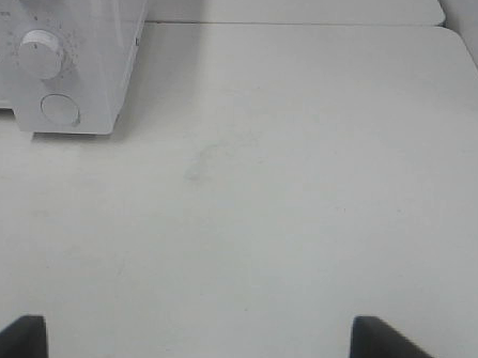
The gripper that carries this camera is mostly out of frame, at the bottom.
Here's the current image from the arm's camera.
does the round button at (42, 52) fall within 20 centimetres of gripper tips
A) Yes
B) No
B)
